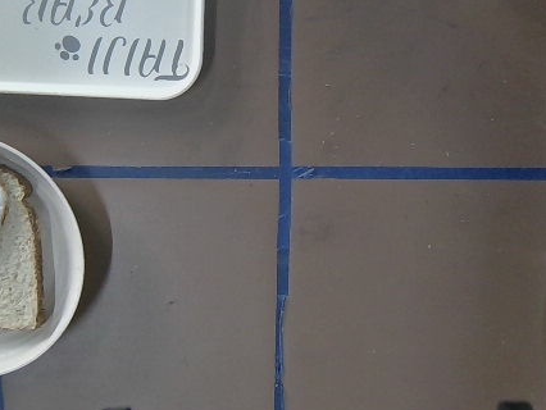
Pixel (45, 169) lies at roughly 483 mm from the camera.
From the lens, pixel (117, 31) is about 464 mm away.
Pixel (328, 168) sits 475 mm from the camera.
Pixel (465, 137) sits 468 mm from the camera.
Pixel (401, 324) is at a depth of 491 mm.
From the viewpoint of this photo, pixel (146, 286) is 494 mm away.
